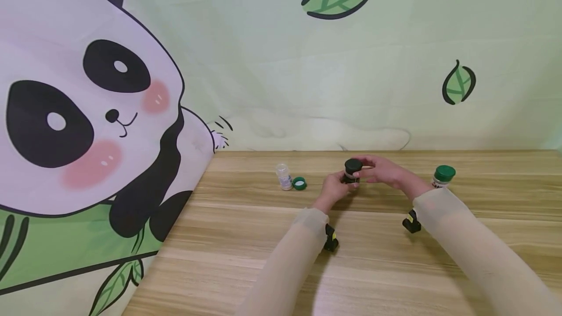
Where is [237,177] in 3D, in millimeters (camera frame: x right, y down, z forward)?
(-153, 70, 729)

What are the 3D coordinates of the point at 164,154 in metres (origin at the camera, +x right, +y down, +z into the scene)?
(-0.307, -0.009, 0.581)

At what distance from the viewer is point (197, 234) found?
593 mm

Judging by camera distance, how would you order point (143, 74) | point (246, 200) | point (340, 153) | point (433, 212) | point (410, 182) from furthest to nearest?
point (340, 153), point (246, 200), point (143, 74), point (410, 182), point (433, 212)

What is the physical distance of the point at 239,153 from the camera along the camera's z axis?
821 mm

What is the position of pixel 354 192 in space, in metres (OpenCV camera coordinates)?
(0.188, 0.105, 0.617)

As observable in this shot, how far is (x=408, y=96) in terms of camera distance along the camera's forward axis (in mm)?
549

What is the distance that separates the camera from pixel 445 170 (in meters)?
0.502

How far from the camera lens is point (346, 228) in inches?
21.22

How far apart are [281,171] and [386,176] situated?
0.826 ft

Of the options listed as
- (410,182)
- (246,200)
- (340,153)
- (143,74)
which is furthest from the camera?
(340,153)

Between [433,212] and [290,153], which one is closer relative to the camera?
[433,212]

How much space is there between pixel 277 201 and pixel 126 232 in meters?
0.349

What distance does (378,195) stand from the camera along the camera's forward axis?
0.596 meters

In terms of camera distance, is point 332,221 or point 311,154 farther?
point 311,154

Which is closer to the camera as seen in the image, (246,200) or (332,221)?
(332,221)

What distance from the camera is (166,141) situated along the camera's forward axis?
592 millimetres

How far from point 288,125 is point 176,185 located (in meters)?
0.370

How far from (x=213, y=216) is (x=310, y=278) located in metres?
0.308

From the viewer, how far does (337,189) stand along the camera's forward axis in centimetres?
52.4

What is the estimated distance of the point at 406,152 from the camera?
684 mm

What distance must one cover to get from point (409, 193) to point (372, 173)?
3.36 inches

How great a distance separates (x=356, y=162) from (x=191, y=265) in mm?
475
